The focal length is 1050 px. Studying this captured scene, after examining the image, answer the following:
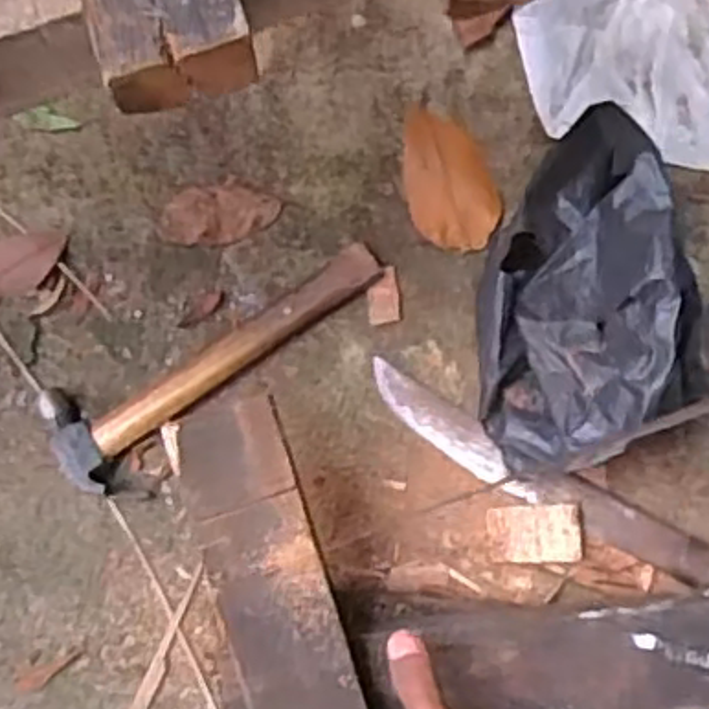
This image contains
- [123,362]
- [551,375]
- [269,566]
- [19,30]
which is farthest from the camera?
[123,362]

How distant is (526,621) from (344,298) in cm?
24.4

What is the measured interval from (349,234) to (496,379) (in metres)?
0.162

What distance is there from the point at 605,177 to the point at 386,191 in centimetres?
15.7

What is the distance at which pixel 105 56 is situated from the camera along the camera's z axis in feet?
1.334

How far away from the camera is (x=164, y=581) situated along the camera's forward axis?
0.683 m

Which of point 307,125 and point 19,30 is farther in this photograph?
point 307,125

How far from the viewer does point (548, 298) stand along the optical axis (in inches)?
25.58

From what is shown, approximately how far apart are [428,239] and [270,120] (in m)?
0.144

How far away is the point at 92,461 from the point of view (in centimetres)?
67.6

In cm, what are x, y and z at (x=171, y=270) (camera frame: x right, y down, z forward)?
(-12.6, -5.7, 73.0)

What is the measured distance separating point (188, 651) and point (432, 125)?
1.289 feet

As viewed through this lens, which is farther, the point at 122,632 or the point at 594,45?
the point at 594,45

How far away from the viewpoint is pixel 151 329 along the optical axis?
726mm

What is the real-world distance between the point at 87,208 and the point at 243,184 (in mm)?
109

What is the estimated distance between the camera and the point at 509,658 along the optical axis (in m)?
0.580

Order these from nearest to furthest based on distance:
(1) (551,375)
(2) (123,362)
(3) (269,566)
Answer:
1. (3) (269,566)
2. (1) (551,375)
3. (2) (123,362)

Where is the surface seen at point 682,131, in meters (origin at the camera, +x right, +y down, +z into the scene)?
(0.232, -0.158, 0.742)

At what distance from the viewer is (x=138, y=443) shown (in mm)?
696

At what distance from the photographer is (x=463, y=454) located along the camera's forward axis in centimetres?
68.9

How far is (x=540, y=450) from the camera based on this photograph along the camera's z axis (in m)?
0.631

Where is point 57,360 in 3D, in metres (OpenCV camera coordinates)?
(-0.202, 0.005, 0.721)

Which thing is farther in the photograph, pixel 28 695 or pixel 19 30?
pixel 28 695
